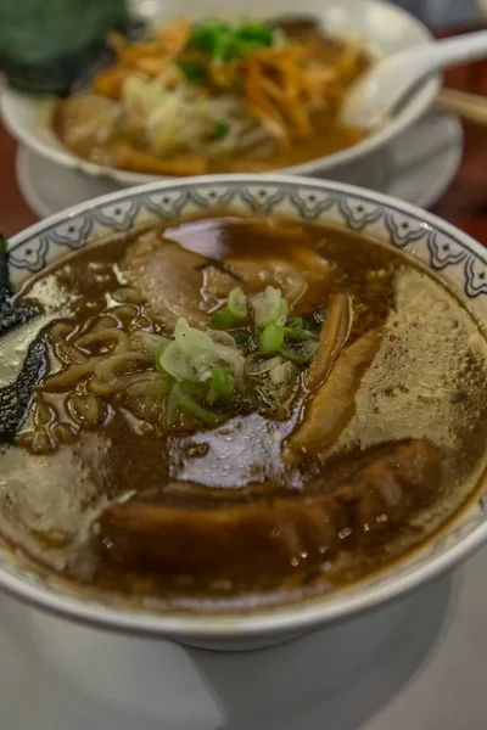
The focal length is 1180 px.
[request] Camera-to-sliced green onion located at x=195, y=405 range, in centimeters? Reply in plain English.
[reply] The sliced green onion located at x=195, y=405 appears at a camera distance of 40.4 cm.
[request] how far away is the white plate under bowl located at x=375, y=172 from the camera in this shot
Use centimeters. Reply in plain English.
[reply] The distance from the camera to the white plate under bowl located at x=375, y=172 comes out to 57.2 cm.
[request] Can you see whether the chashu pork slice located at x=278, y=520 or the point at x=143, y=106 is farther from the camera? Reply in plain English.
[reply] Given the chashu pork slice located at x=278, y=520 and the point at x=143, y=106, the farther one from the lens is the point at x=143, y=106.
